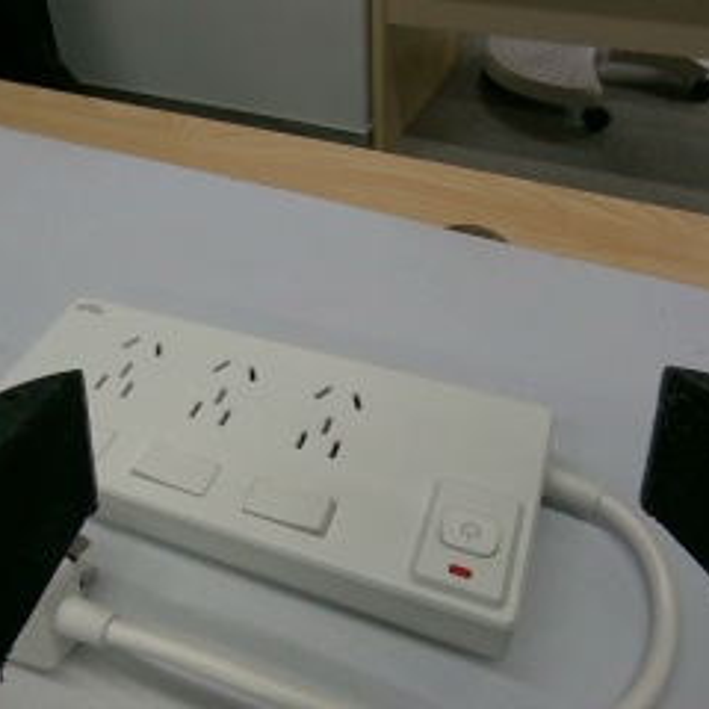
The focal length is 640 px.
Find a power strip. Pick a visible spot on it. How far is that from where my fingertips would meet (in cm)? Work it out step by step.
Where the fingertips would meet: at (362, 391), depth ≈ 11.2 cm
Power strip: at (341, 474), depth ≈ 22.1 cm
Ahead = object depth − fingertip depth = 22.1 − 11.2 = 10.9 cm
Right of the fingertips ≈ 0.1 cm
Down from the fingertips ≈ 3.5 cm
Distance = √(ahead² + right² + down²) = √(10.9² + 0.1² + 3.5²) = 11.4 cm
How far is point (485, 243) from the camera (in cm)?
34.3
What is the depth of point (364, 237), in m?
0.353
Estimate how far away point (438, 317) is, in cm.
30.6
